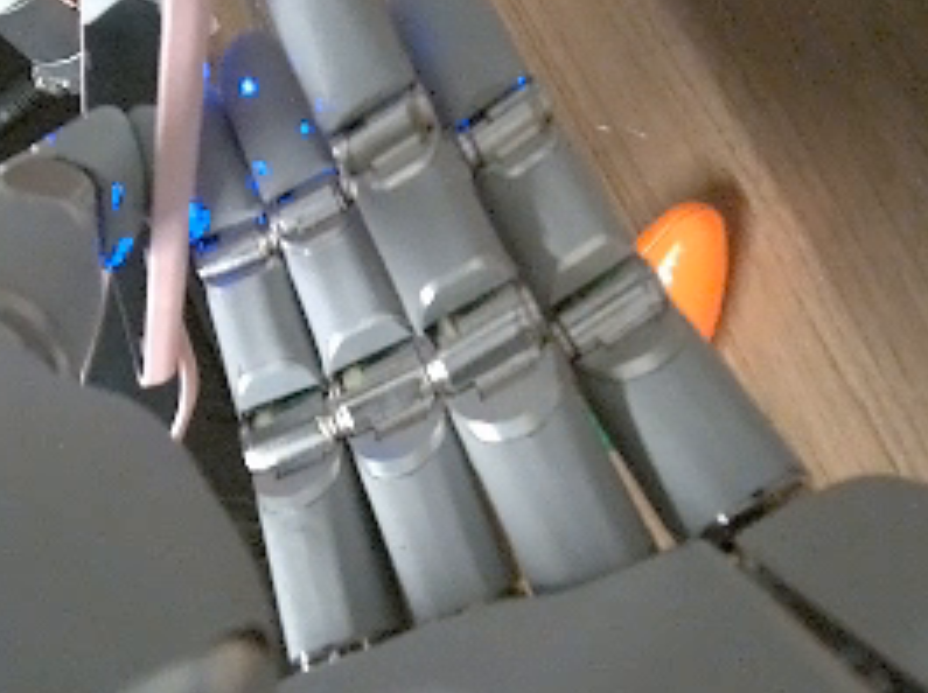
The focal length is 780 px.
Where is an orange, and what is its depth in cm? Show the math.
Position in the image: (688, 264)
Opposite edges: (665, 210), (725, 300)
Size in pixels = sqrt((725 - 665)^2 + (300 - 210)^2) = 108 px
True size ≈ 3.1 cm
Distance from the camera = focal length * true size / size in pixels = 780 * 3.1 / 108 = 22.4 cm
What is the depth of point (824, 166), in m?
0.202
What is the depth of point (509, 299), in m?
0.096
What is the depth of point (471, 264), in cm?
9.8
